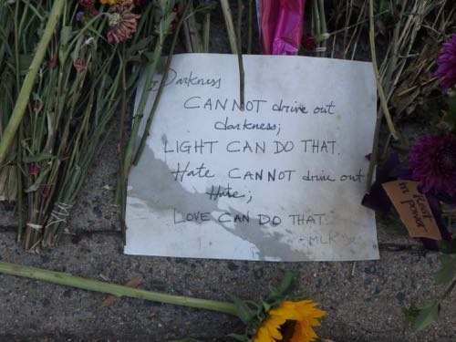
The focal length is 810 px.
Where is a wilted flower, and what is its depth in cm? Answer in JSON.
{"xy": [121, 24], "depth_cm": 86.7}
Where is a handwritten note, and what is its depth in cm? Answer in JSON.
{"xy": [256, 161], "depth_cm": 94.0}
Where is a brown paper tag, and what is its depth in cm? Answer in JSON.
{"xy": [412, 209], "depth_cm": 91.1}
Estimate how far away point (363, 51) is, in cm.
97.0
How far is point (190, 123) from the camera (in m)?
0.938
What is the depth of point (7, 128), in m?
0.869
